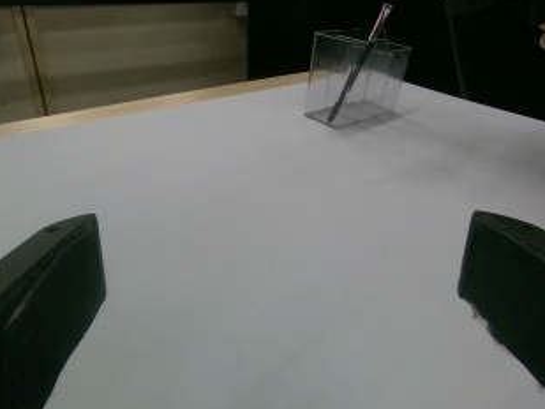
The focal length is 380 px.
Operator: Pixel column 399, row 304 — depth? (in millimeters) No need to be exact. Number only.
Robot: 238
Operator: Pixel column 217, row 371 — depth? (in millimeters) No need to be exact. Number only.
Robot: 186
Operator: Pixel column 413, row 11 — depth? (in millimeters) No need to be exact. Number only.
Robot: 902
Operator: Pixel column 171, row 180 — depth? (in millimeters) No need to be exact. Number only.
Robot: 332
